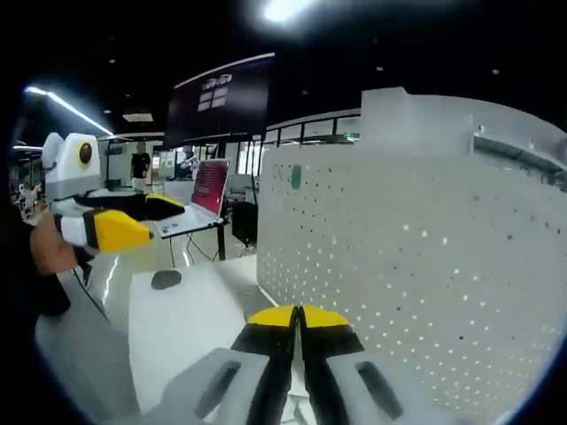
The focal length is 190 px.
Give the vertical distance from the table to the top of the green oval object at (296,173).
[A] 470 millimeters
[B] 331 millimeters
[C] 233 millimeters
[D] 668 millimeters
B
